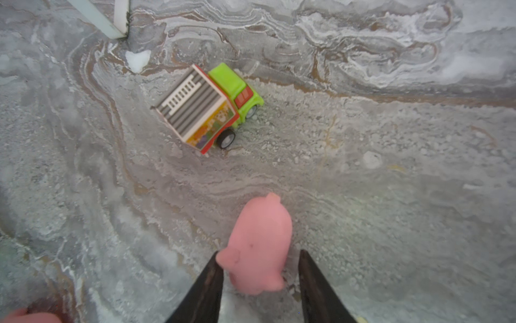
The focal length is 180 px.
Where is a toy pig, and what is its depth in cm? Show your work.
Location: (253, 258)
Endpoints: (229, 238), (288, 247)
Apparent size = √((288 - 229)² + (247 - 238)²) = 60 px
Real size ≈ 2.9 cm
Depth = focal length · real size / apparent size = 180 · 2.9 / 60 = 8.7 cm
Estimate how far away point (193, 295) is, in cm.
6.8
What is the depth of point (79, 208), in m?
0.125
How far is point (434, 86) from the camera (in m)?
0.112
